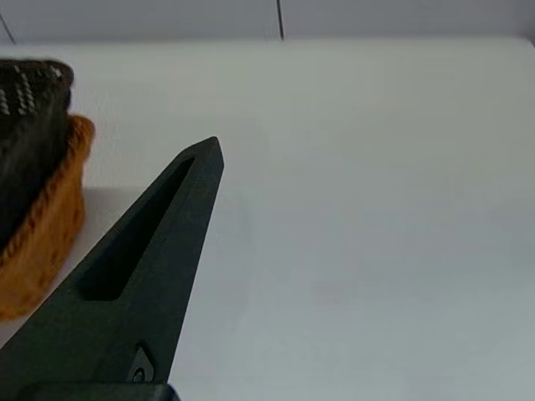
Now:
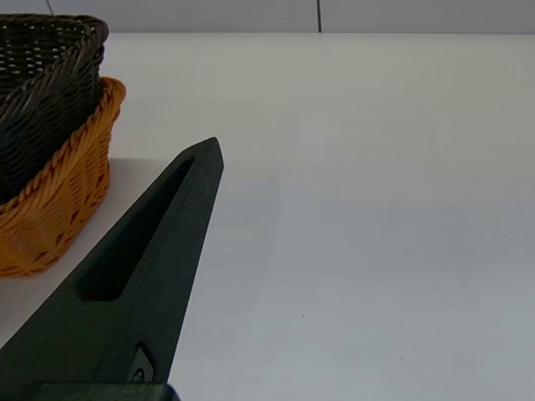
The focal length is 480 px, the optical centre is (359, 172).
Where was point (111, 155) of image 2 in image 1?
[84, 187]
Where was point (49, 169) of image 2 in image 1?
[29, 223]
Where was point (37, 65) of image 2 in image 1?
[3, 108]
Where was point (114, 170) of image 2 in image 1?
[88, 200]
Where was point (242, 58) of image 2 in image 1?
[206, 70]
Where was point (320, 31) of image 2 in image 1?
[281, 38]
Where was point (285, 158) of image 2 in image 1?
[254, 182]
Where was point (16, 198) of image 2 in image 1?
[1, 257]
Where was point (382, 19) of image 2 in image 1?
[342, 24]
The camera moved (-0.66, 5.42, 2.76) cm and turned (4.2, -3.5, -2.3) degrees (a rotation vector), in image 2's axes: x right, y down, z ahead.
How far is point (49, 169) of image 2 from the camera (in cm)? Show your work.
Match in image 1: (29, 223)
Lens distortion: small
Corrected for the turn = (29, 223) rotated by (-4.2, 3.5, 2.3) degrees = (65, 244)
Parallax in y = 244 - 169 = 75 px
Pixels from centre = 244 - 172 = 72 px
Depth = (focal length × move down - pixels from centre × move ahead) / parallax = (480 × 5.42 - 72 × 2.76) / 75 = (2601.6 - 198.72) / 75 = 2402.88 / 75 = 32.0 cm
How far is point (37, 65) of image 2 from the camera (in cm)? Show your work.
Match in image 1: (3, 108)
Lens distortion: small
Corrected for the turn = (3, 108) rotated by (-4.2, 3.5, 2.3) degrees = (51, 132)
Parallax in y = 132 - 65 = 67 px
Pixels from centre = 132 - 172 = -40 px
Depth = (focal length × move down - pixels from centre × move ahead) / parallax = (480 × 5.42 - (-40) × 2.76) / 67 = (2601.6 - (-110.4)) / 67 = 2712 / 67 = 40.5 cm
